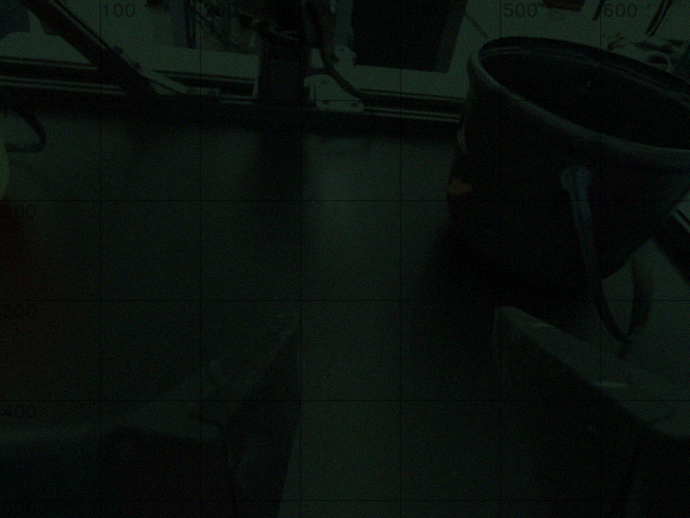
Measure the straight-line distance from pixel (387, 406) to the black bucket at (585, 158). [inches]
7.0 in
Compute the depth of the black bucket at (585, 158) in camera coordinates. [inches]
10.0 in
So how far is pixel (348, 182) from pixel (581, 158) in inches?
8.4 in
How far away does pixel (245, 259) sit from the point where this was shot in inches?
13.3 in
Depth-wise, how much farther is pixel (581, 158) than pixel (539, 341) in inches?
6.7 in
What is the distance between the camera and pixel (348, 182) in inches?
16.8 in
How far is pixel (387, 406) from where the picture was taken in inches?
10.5 in
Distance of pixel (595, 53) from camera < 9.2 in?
no
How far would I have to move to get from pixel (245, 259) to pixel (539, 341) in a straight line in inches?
10.8 in
